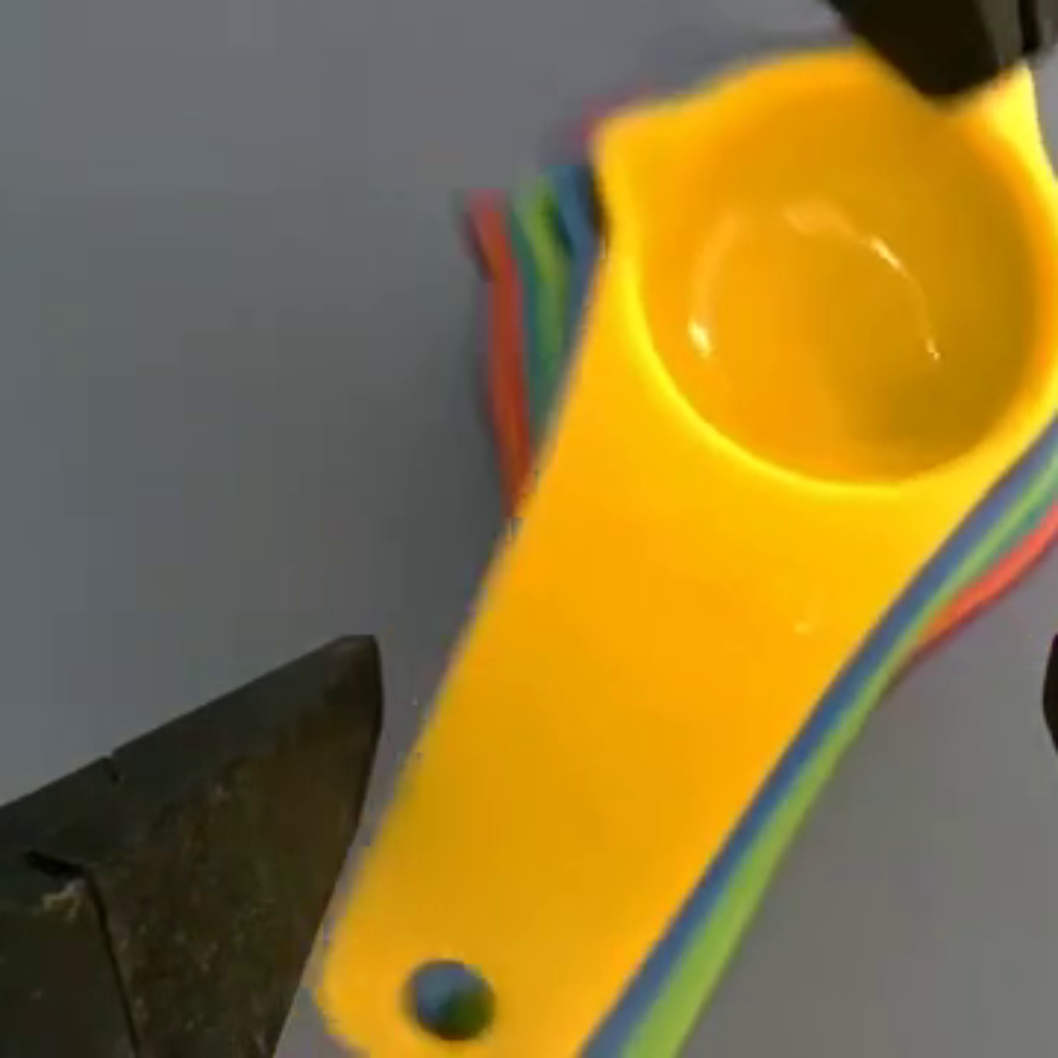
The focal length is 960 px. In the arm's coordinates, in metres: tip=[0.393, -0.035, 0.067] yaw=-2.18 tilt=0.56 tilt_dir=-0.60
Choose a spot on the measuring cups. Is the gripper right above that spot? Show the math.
Measuring cups: pixel (844, 280)
Spot straight below the gripper: (743, 697)
Gap right in the image ≈ 0.011 m
Gap up in the image ≈ 0.047 m
Image right, in the arm's axes = (cos(yaw), sin(yaw)) = (cos(-2.18), sin(-2.18)) = (-0.572, -0.820)
Image up, in the arm's axes = (-sin(yaw), cos(yaw)) = (0.820, -0.572)
Move = gap right × image right + gap up × image up = 0.011 × (-0.572, -0.820) + 0.047 × (0.820, -0.572) = (0.032, -0.036) m
Goal = tip + move = (0.393, -0.035) + (0.032, -0.036) = (0.425, -0.071) m
Distance to move = √(0.032² + (-0.036)²) = 0.048 m
Lined up (within 0.02 m)? 0.048 ≥ 0.02, so no
